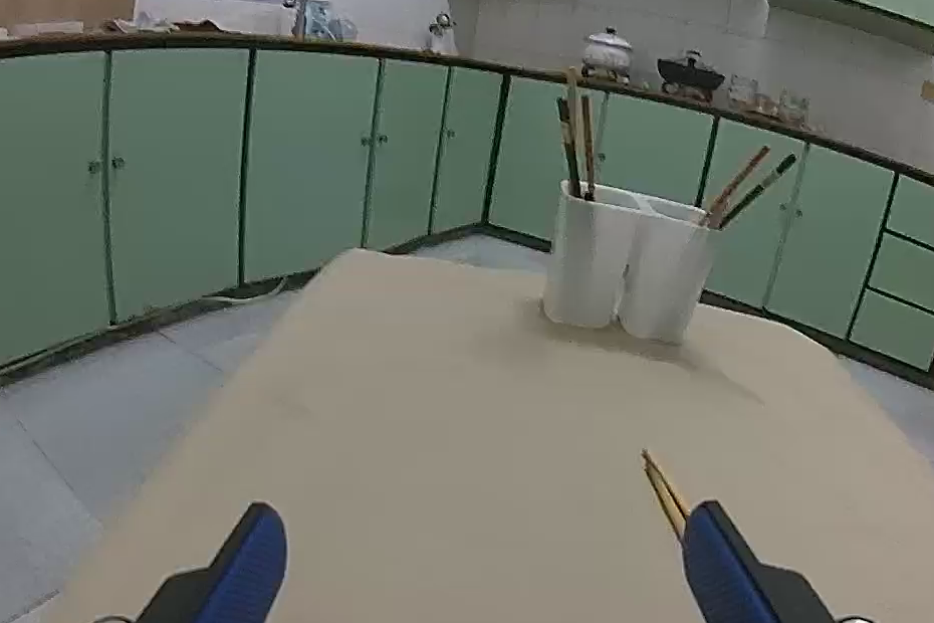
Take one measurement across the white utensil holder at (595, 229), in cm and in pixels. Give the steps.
True span ≈ 6.8 cm
Edge pixels: (553, 250), (627, 262)
Span in the image = √((627 - 553)² + (262 - 250)²) = 75 px
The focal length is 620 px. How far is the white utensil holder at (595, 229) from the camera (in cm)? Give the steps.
Depth = focal length · true span / span in the image = 620 · 6.8 / 75 = 56.2 cm
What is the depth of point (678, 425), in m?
0.434
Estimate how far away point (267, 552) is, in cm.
10.4
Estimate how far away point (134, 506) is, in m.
0.273
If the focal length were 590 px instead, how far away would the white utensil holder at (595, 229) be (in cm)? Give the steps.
Depth = focal length · true span / span in the image = 590 · 6.8 / 75 = 53.5 cm
